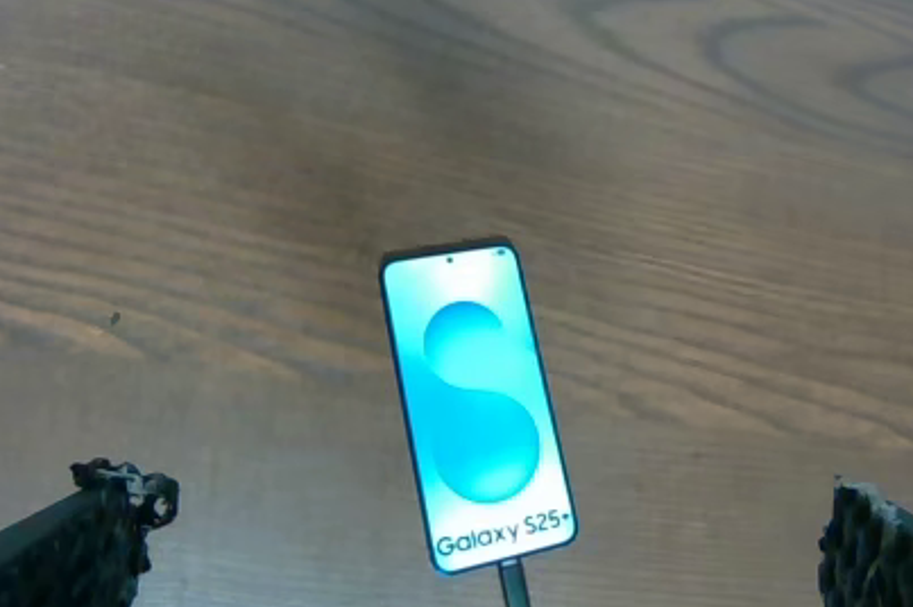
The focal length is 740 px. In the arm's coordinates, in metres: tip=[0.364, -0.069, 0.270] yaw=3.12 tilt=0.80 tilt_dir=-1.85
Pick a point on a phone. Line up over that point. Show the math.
Phone: at (485, 456)
Spot straight below the gripper: (339, 514)
Error right in the picture ~ 0.069 m
Error up in the picture ~ 0.030 m
Picture right, in the arm's axes = (cos(yaw), sin(yaw)) = (cos(3.12), sin(3.12)) = (-1.000, 0.022)
Picture up, in the arm's axes = (-sin(yaw), cos(yaw)) = (-0.022, -1.000)
Move = error right * picture right + error up * picture up = 0.069 * (-1.000, 0.022) + 0.030 * (-0.022, -1.000) = (-0.070, -0.028) m
Target = tip + move = (0.364, -0.069) + (-0.070, -0.028) = (0.294, -0.097) m
Distance to move = sqrt((-0.070)**2 + (-0.028)**2) = 0.075 m
Already lined up (within 0.02 m)? 0.075 >= 0.02, so no
